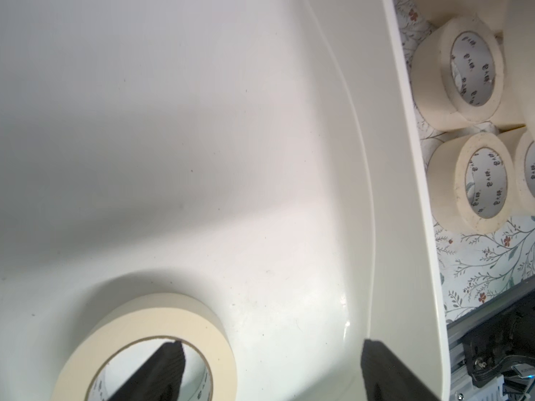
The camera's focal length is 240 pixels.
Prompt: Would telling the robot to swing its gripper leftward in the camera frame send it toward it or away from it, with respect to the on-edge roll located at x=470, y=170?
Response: away from it

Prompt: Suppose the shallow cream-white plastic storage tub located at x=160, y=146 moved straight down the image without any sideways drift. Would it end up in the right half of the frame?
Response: no

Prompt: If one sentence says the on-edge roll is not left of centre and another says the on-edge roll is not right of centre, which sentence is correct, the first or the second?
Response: the first

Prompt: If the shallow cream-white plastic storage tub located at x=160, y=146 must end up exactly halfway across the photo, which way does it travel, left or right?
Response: right

